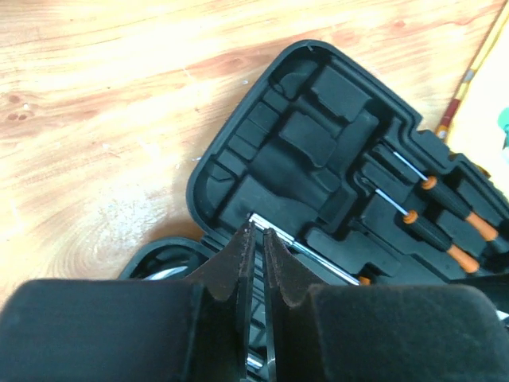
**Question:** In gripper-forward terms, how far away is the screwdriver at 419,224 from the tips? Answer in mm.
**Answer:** About 50 mm.

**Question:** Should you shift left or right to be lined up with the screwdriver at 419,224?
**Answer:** Right.

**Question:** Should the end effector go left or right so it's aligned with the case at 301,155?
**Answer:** Right.

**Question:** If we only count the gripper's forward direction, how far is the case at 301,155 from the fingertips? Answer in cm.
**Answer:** About 7.4 cm.

